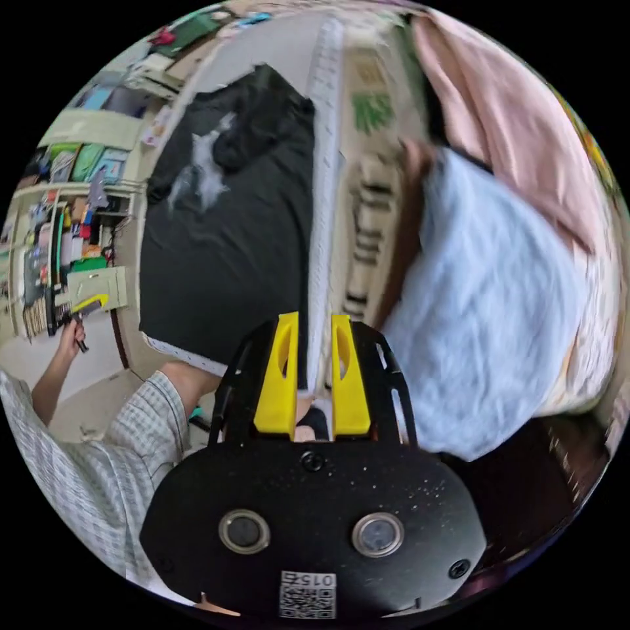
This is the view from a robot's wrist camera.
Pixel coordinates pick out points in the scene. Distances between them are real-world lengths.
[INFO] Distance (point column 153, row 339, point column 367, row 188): 55.5cm
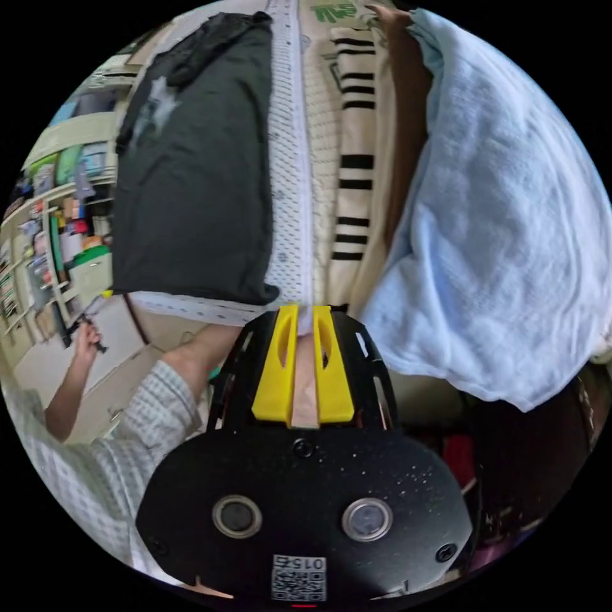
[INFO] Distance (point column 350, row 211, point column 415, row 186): 7.5cm
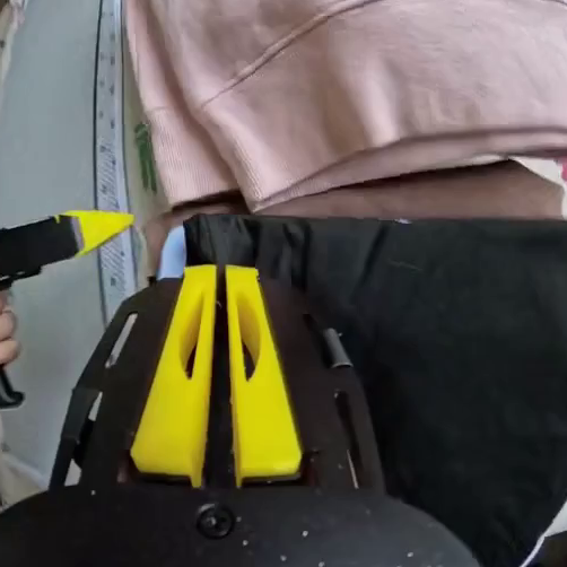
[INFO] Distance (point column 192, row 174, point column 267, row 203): 8.1cm
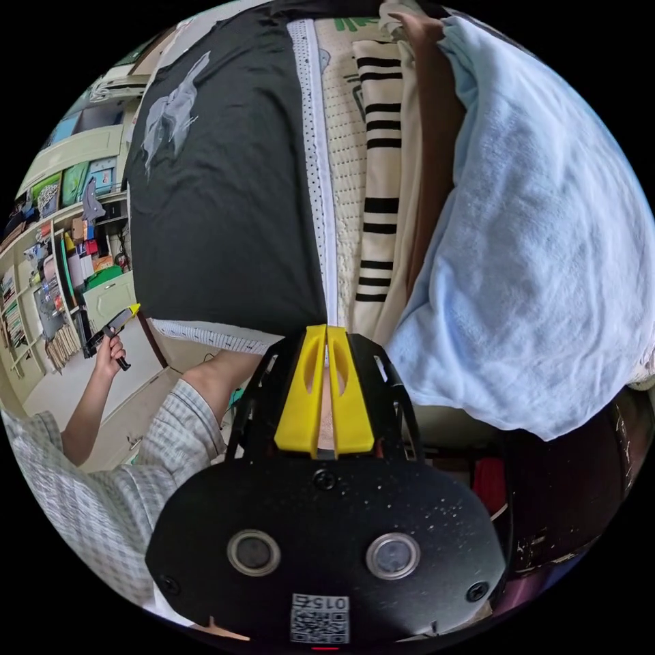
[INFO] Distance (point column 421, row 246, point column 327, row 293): 12.1cm
